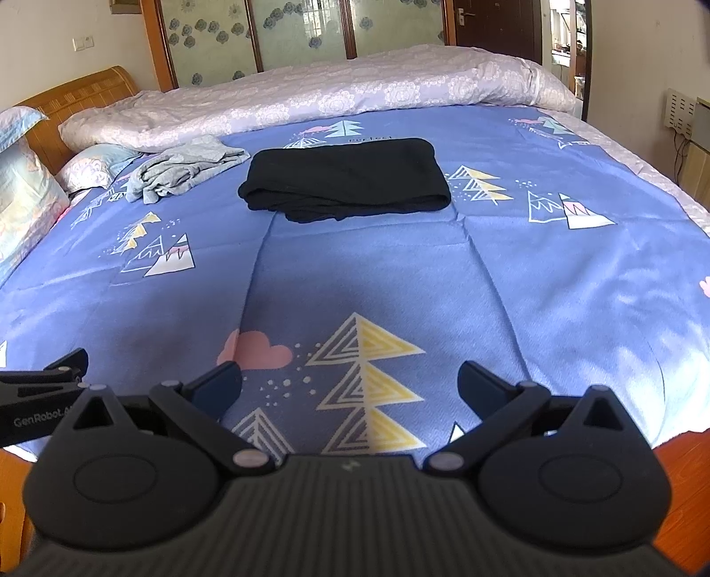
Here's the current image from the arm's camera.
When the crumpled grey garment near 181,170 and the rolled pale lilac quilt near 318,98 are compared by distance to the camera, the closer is the crumpled grey garment.
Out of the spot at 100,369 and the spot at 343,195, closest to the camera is the spot at 100,369.
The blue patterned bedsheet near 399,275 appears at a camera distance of 32.6 cm.
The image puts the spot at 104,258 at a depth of 44.9 cm.
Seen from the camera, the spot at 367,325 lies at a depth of 28.2 cm.
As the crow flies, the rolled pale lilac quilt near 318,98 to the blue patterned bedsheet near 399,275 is 73.6 cm.
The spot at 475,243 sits 34.4 cm from the camera.
